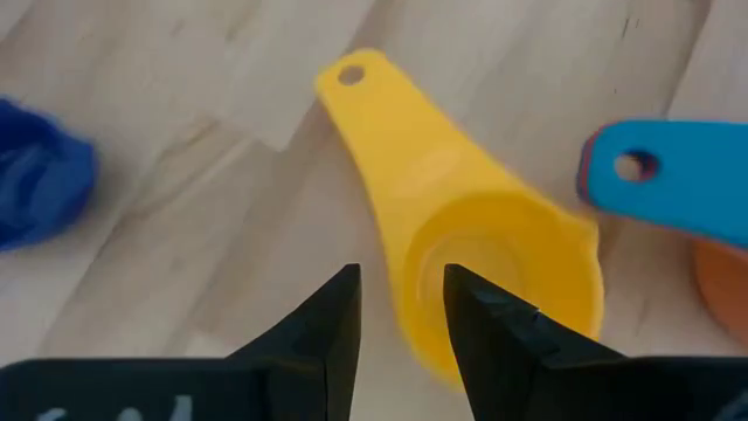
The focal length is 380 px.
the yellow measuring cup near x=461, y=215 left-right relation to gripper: Right.
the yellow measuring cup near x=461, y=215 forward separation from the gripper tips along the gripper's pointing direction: 2.5 centimetres.
